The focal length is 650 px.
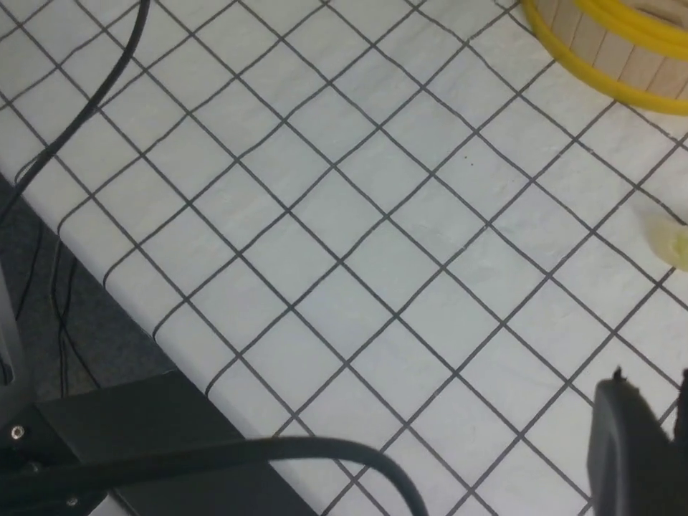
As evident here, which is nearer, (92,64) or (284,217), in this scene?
(284,217)

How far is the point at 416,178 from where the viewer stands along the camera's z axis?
407mm

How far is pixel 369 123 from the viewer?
42.5cm

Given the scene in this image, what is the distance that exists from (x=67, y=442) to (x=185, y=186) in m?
0.167

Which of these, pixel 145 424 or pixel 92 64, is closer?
pixel 145 424

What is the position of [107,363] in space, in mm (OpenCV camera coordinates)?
(-405, 183, 1161)

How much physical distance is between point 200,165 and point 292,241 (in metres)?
0.083

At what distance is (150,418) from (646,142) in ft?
1.126

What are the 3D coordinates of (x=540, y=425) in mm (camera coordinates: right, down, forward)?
(106, 91, 344)

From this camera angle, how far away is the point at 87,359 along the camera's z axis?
3.839ft

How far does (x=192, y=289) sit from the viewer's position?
1.324 feet

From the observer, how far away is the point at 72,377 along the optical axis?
45.71 inches

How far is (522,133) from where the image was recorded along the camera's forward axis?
40.6 cm

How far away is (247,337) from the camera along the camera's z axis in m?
0.388

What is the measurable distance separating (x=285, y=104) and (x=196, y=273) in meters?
0.126

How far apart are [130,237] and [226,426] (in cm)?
13.3

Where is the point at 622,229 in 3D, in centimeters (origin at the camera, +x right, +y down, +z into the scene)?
(16.5, -1.7, 37.5)

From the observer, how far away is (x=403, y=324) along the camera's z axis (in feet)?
1.233

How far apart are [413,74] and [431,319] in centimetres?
16.9

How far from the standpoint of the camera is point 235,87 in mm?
450
